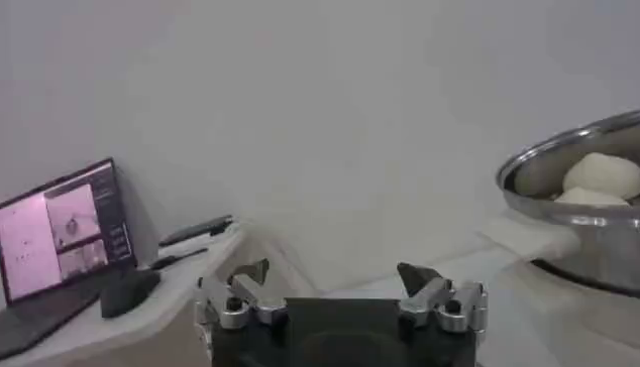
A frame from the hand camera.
| farther one between the spot at pixel x=94, y=304 and the steamer near x=582, y=217 | The spot at pixel x=94, y=304 |
| the laptop near x=57, y=226 to the spot at pixel x=239, y=158 straight line | 45.8 cm |
| viewer distance to the laptop near x=57, y=226 | 75.0 cm |
| estimated depth of the spot at pixel x=370, y=282 | 71.8 cm |
| the spot at pixel x=239, y=158 depth | 70.7 cm |
